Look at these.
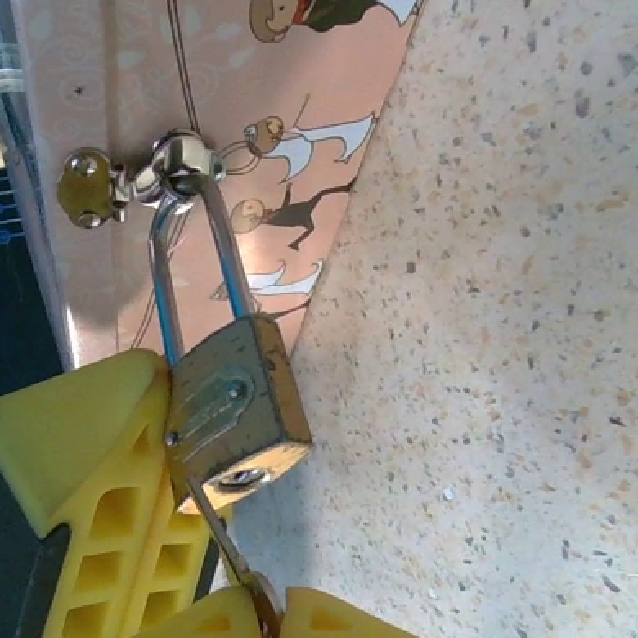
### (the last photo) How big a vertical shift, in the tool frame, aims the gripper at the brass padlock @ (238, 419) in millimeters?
20 up

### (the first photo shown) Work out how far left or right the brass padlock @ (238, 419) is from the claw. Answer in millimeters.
6 to the left

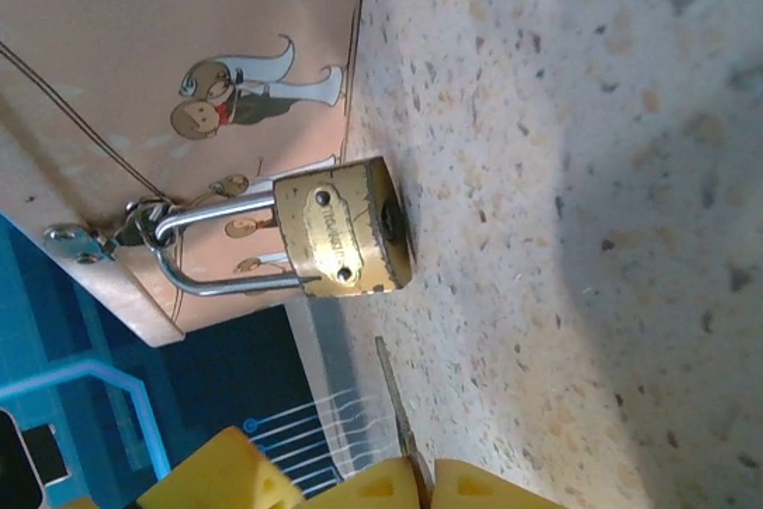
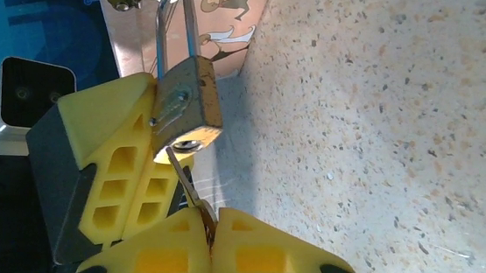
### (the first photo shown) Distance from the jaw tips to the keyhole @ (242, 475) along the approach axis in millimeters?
25

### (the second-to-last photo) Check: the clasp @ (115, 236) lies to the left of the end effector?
yes

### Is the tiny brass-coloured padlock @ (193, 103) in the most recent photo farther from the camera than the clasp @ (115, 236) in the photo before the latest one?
no

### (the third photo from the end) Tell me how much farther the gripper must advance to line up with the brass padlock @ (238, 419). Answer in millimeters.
27

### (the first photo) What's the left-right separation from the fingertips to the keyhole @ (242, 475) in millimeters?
5 to the left

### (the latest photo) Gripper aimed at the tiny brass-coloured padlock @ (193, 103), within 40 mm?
yes

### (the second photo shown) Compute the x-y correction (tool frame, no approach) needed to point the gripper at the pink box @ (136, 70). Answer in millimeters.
58 to the left and 63 up

